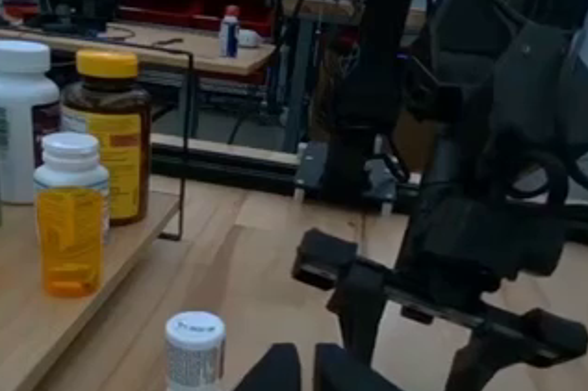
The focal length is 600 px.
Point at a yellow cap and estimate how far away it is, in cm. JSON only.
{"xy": [97, 63], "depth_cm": 45.7}
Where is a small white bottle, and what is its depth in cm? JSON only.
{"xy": [73, 171], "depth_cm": 42.4}
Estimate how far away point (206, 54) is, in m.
2.187
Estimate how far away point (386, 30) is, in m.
0.618
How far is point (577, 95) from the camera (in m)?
0.310
